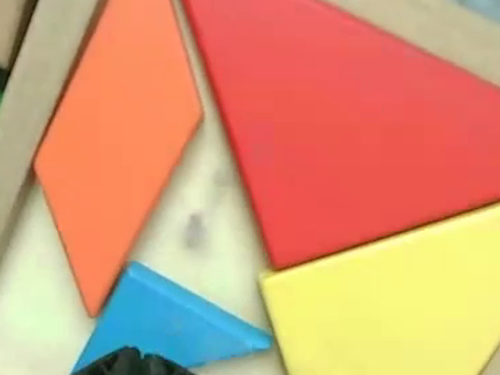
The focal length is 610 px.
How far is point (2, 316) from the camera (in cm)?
13.2
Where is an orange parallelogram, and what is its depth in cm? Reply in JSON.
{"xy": [119, 118], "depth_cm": 11.4}
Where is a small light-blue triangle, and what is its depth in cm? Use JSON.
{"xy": [166, 320], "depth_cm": 12.3}
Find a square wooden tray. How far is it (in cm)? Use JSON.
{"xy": [23, 182], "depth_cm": 11.9}
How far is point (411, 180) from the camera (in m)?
0.11
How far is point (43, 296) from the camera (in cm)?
13.0
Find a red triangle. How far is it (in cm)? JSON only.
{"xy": [341, 103], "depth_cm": 11.1}
